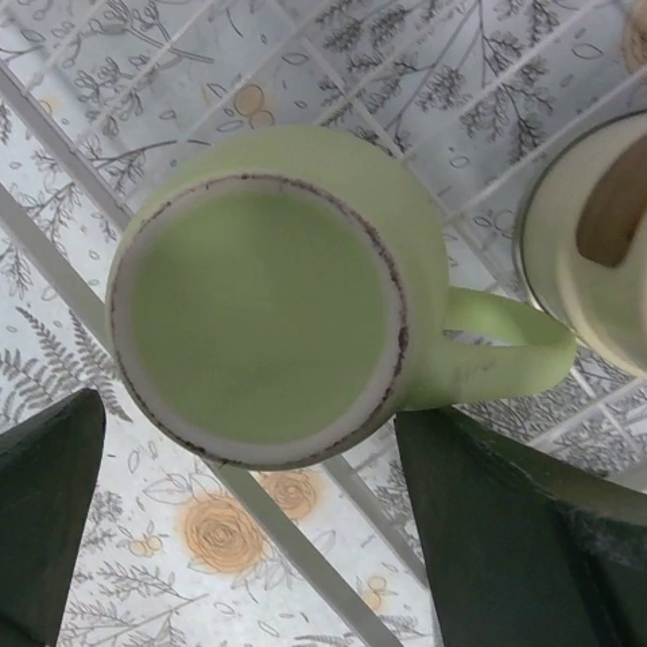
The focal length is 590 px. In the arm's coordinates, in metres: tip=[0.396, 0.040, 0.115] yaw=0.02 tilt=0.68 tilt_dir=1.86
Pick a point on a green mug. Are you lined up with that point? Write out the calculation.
Green mug: pixel (283, 302)
Where the gripper would land, going straight down: (249, 401)
Error right in the image ≈ 0.016 m
Error up in the image ≈ 0.033 m
Image right, in the arm's axes = (cos(yaw), sin(yaw)) = (cos(0.02), sin(0.02)) = (1.000, 0.020)
Image up, in the arm's axes = (-sin(yaw), cos(yaw)) = (-0.020, 1.000)
Move = error right * image right + error up * image up = 0.016 * (1.000, 0.020) + 0.033 * (-0.020, 1.000) = (0.015, 0.033) m
Target = tip + move = (0.396, 0.040) + (0.015, 0.033) = (0.411, 0.073) m
Distance to move = sqrt(0.015^2 + 0.033^2) = 0.036 m
Lined up (within 0.02 m)? 0.036 >= 0.02, so no
